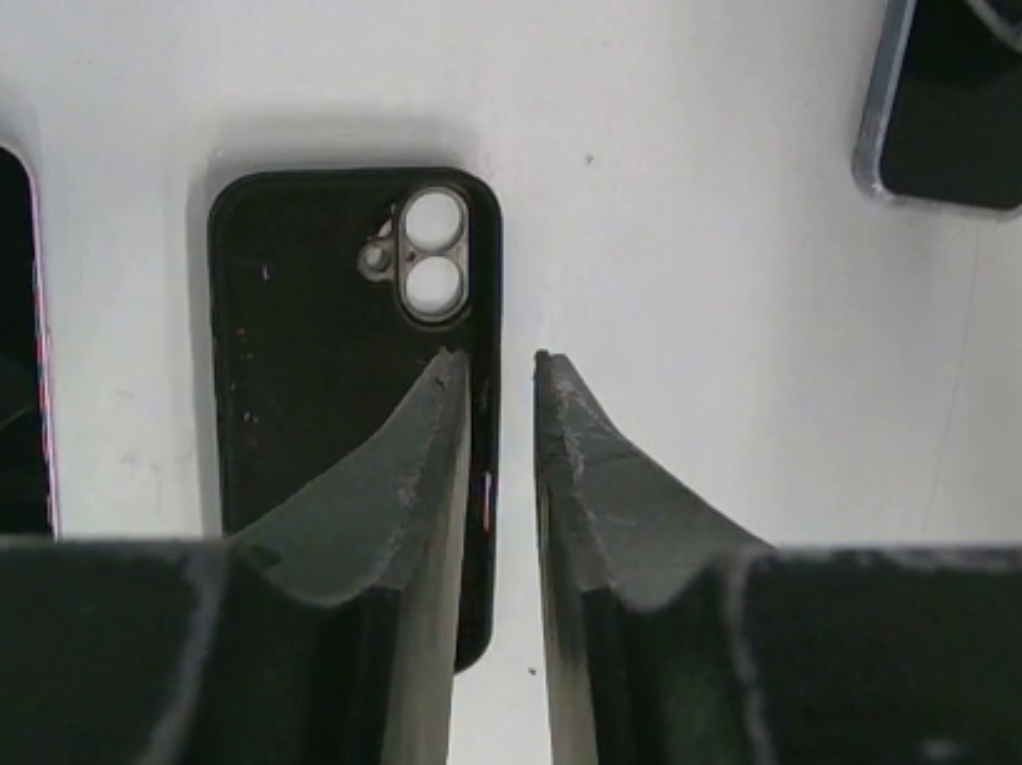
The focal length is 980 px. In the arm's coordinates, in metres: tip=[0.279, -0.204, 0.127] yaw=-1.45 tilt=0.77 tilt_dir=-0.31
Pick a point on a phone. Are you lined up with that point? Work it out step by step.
Phone: pixel (350, 275)
Where the gripper would land if it went straight down: (339, 254)
Error right in the picture ≈ 0.003 m
Error up in the picture ≈ -0.006 m
Picture right, in the arm's axes = (cos(yaw), sin(yaw)) = (cos(-1.45), sin(-1.45)) = (0.121, -0.993)
Picture up, in the arm's axes = (-sin(yaw), cos(yaw)) = (0.993, 0.121)
Move = error right · picture right + error up · picture up = 0.003 · (0.121, -0.993) + (-0.006) · (0.993, 0.121) = (-0.006, -0.004) m
Target = tip + move = (0.279, -0.204) + (-0.006, -0.004) = (0.273, -0.208) m
Length of the move = √((-0.006)² + (-0.004)²) = 0.007 m
Lined up (within 0.02 m)? 0.007 < 0.02, so yes
